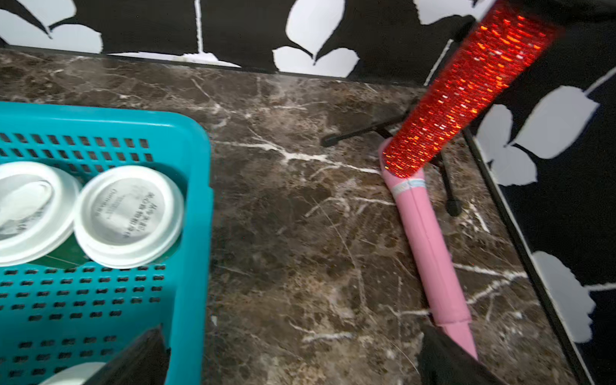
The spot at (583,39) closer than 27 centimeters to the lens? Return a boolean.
False
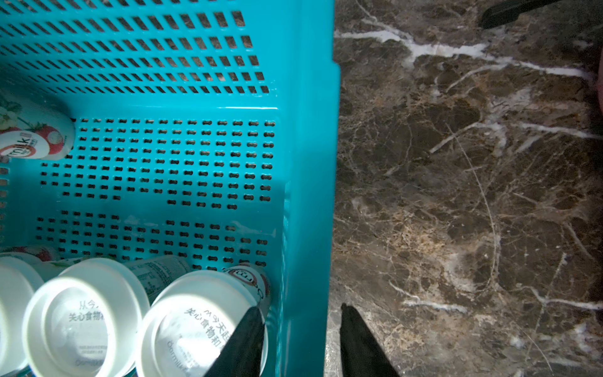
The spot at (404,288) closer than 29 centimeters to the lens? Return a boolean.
True
